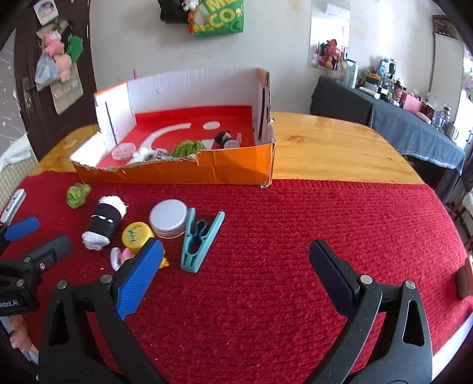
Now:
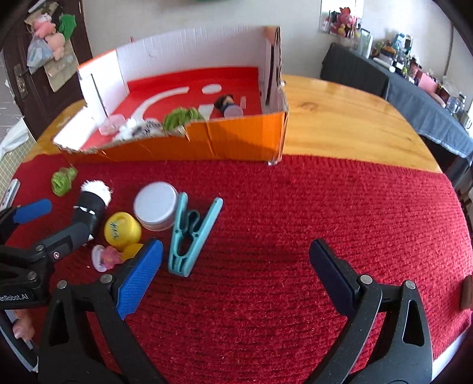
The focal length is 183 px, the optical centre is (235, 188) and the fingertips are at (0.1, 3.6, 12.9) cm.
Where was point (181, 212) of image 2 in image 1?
[191, 222]
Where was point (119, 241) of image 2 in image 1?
[136, 244]
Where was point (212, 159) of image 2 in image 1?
[215, 183]
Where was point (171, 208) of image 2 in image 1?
[182, 219]
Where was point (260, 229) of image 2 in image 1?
[255, 236]
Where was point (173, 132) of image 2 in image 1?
[185, 157]
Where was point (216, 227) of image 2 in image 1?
[219, 235]
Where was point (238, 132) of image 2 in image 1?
[237, 159]
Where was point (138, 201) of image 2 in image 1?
[153, 213]
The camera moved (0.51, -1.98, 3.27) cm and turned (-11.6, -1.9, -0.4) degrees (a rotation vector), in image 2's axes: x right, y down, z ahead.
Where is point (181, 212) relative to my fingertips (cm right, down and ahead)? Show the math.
Match in image 1: (191, 222)
Lens distortion: small
Without the rotation = (191, 222) rotated by (11.6, 1.9, 0.4) degrees = (198, 184)
Parallax in y = 184 - 212 = -28 px
Pixels from centre = 184 - 188 = -4 px
Depth = (focal length * move down - pixels from centre * move ahead) / parallax = (183 * (-1.98) - (-4) * 3.27) / (-28) = (-362.34 - (-13.08)) / (-28) = -349.26 / (-28) = 12.5 cm
Right of the camera = (x - centre x) * depth / focal length = (181 - 235) * 12.5 / 183 = -3.7 cm
Down from the camera = (y - centre y) * depth / focal length = (212 - 188) * 12.5 / 183 = 1.6 cm
From the fingertips = (right, down, depth) - fingertips = (-3.7, 1.6, 12.5) - (0.1, 3.6, 12.9) = (-3.8, -2.0, -0.4) cm
Would closing now pinch that exact spot? no
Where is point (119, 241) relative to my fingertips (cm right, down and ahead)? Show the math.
Match in image 1: (136, 244)
Lens distortion: noticeable, but triangulation still works here
Without the rotation = (136, 244) rotated by (11.6, 1.9, 0.4) degrees = (147, 204)
Parallax in y = 204 - 241 = -37 px
Pixels from centre = 204 - 188 = 16 px
Depth = (focal length * move down - pixels from centre * move ahead) / parallax = (183 * (-1.98) - 16 * 3.27) / (-37) = (-362.34 - 52.32) / (-37) = -414.66 / (-37) = 11.2 cm
Right of the camera: about -8.6 cm
Down from the camera: about 3.9 cm
From the fingertips = (right, down, depth) - fingertips = (-8.6, 3.9, 11.2) - (0.1, 3.6, 12.9) = (-8.7, 0.3, -1.7) cm
Would closing now pinch that exact spot? no
